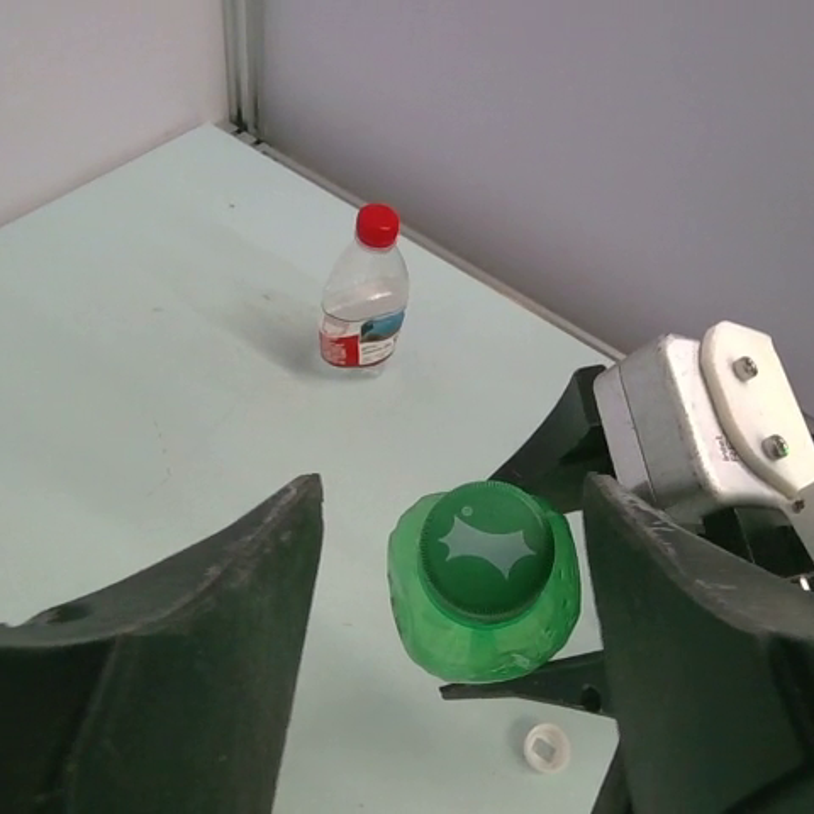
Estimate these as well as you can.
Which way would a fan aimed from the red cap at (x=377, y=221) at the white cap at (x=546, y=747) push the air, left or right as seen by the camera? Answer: right
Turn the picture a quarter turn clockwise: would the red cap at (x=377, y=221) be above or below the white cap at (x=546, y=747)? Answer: above
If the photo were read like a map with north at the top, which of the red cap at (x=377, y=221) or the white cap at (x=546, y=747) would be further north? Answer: the red cap
